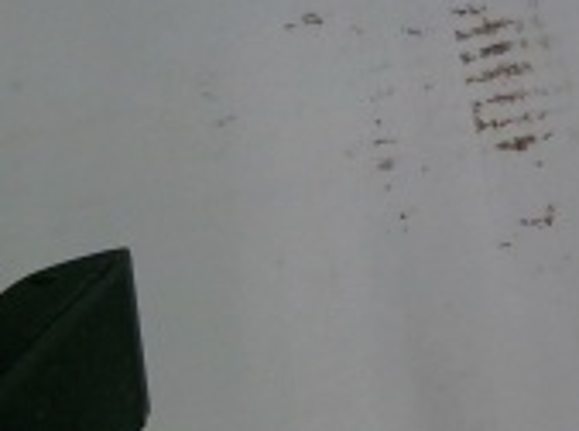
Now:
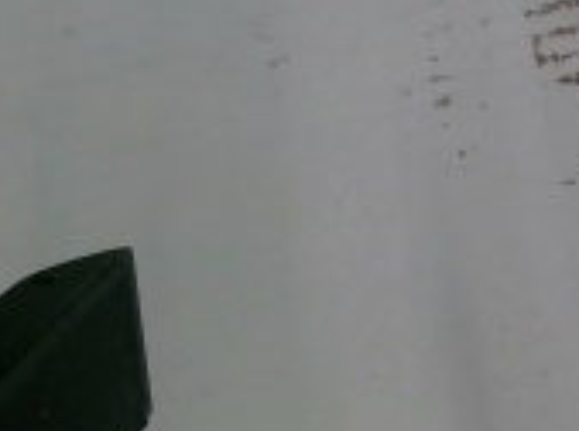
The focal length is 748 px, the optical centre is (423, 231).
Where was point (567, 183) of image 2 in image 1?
[503, 245]
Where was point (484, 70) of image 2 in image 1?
[426, 134]
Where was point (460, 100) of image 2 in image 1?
[403, 164]
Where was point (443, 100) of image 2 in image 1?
[386, 163]
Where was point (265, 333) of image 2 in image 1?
[206, 392]
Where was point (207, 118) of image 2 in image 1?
[153, 175]
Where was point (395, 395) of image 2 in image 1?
out of view
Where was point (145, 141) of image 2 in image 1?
[90, 198]
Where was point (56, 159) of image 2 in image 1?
out of view
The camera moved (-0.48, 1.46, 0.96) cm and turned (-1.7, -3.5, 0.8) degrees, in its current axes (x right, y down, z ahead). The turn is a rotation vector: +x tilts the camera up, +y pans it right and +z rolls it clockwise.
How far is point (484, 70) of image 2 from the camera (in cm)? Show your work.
In image 1: (426, 134)
Lens distortion: small
Corrected for the turn = (426, 134) rotated by (1.7, 3.5, -0.8) degrees = (470, 111)
Shift in y = 111 - 70 = 41 px
Pixels from centre = 111 - 231 = -120 px
Depth = (focal length * move down - pixels from centre * move ahead) / shift = (748 * 1.46 - (-120) * 0.96) / 41 = (1092.08 - (-115.2)) / 41 = 1207.28 / 41 = 29.4 cm
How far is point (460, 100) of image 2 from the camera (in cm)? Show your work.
In image 1: (403, 164)
Lens distortion: small
Corrected for the turn = (403, 164) rotated by (1.7, 3.5, -0.8) degrees = (448, 142)
Shift in y = 142 - 100 = 42 px
Pixels from centre = 142 - 231 = -89 px
Depth = (focal length * move down - pixels from centre * move ahead) / shift = (748 * 1.46 - (-89) * 0.96) / 42 = (1092.08 - (-85.44)) / 42 = 1177.52 / 42 = 28.0 cm
